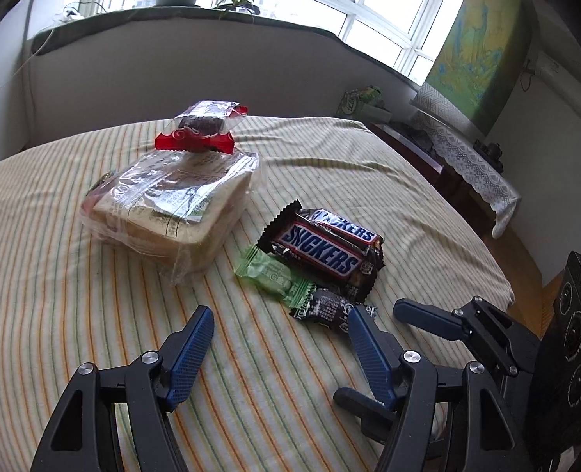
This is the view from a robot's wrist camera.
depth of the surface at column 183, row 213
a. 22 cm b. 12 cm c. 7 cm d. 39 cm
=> b
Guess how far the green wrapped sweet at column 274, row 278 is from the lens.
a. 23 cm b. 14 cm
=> b
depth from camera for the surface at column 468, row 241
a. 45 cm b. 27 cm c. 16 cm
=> b
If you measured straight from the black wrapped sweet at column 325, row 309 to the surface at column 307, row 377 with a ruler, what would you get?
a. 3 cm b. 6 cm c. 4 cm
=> c
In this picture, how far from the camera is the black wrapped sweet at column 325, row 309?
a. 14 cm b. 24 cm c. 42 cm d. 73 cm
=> a
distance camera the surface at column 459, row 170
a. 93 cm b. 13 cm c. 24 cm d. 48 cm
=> a
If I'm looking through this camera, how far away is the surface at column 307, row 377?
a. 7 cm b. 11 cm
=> b
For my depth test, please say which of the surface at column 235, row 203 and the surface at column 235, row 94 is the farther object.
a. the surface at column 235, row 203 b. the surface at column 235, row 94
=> b
